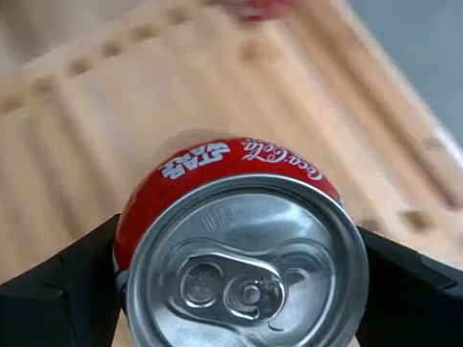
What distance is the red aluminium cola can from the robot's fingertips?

about 0.040 m

